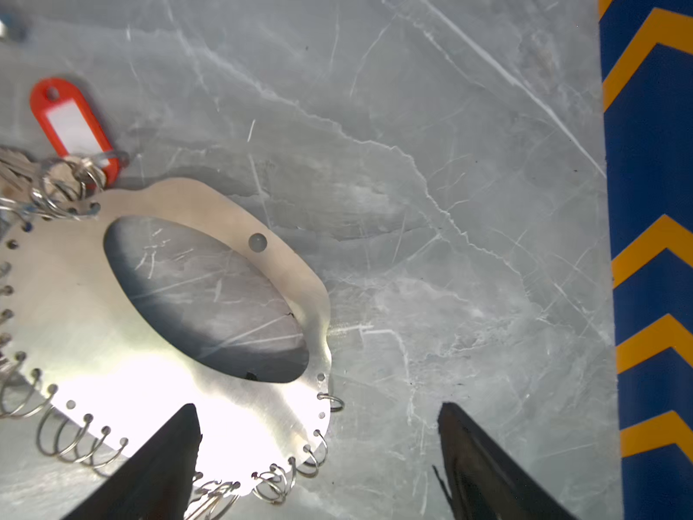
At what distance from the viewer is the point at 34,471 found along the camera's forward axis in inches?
5.03

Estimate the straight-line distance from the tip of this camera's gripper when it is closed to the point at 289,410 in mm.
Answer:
69

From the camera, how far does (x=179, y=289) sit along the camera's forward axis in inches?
5.78

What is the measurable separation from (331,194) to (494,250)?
0.125 m

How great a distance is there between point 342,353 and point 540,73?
236mm

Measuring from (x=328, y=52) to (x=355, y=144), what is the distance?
5.2 cm

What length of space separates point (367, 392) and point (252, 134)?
15.9cm

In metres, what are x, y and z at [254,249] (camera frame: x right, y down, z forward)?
(-0.048, -0.005, 0.146)

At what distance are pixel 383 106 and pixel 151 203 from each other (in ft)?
0.467

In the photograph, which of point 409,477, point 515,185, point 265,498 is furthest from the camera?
point 515,185

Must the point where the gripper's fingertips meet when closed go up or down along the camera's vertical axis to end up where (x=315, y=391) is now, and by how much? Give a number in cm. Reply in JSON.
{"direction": "down", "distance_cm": 1.9}

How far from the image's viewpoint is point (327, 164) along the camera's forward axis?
171mm

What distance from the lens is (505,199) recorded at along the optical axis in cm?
21.8

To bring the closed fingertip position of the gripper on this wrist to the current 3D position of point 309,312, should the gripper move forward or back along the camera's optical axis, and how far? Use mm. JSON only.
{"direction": "forward", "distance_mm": 60}

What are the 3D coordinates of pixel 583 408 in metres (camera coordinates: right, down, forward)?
(0.184, 0.109, 0.253)

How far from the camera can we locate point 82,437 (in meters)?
0.133

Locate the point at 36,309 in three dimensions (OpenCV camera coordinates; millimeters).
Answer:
(-143, 21, 122)

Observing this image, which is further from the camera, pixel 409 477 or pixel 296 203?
pixel 409 477

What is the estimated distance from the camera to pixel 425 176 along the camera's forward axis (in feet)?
0.639

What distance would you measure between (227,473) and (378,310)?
0.116 metres

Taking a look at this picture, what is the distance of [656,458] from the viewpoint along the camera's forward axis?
31.0 cm

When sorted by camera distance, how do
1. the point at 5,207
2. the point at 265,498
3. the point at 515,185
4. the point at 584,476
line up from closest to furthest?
the point at 5,207, the point at 265,498, the point at 515,185, the point at 584,476

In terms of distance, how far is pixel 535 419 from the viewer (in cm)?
23.6

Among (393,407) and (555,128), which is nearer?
(393,407)

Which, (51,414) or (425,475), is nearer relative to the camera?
(51,414)

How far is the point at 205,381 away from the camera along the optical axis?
14.2 cm

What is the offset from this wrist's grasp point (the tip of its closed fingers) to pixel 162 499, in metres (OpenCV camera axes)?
(-0.038, 0.011, -0.021)
